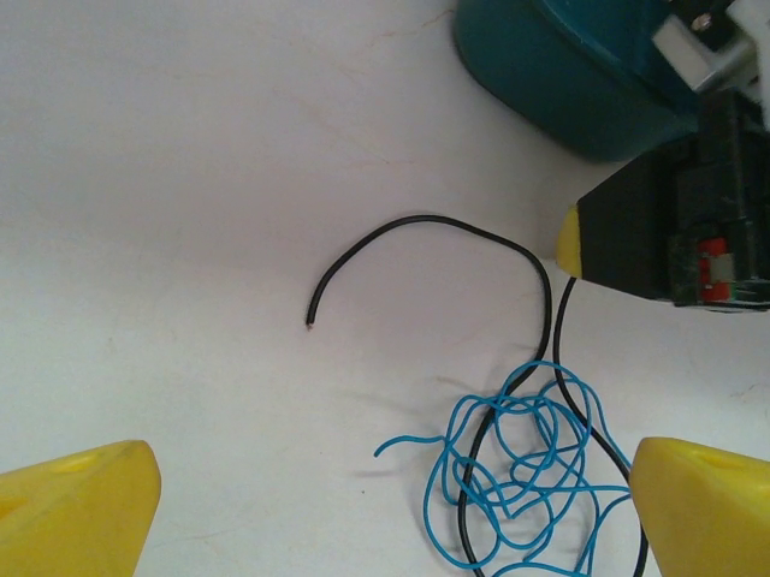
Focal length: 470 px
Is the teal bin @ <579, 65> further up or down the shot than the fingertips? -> Up.
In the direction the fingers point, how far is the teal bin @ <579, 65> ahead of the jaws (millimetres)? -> 170 millimetres.
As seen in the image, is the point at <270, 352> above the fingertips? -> Yes.
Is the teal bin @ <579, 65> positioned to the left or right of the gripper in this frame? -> Right.
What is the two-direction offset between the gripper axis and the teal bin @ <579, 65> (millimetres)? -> 86 millimetres to the right / 71 millimetres up.
